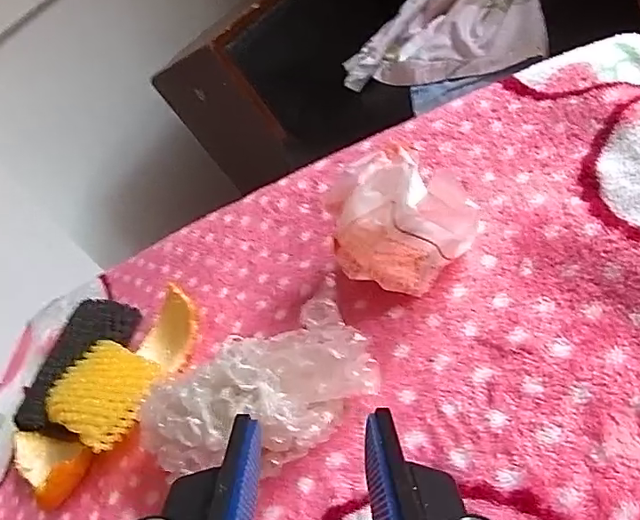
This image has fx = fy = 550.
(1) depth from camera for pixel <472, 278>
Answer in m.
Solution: Depth: 0.209 m.
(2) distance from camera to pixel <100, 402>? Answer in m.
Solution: Close to 0.245 m.
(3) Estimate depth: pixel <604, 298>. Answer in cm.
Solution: 16.4 cm, roughly.
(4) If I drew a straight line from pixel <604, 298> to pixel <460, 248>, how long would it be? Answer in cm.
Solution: My estimate is 5.9 cm.
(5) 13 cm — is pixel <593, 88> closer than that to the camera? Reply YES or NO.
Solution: NO
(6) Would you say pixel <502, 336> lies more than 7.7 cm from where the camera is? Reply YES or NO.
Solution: YES
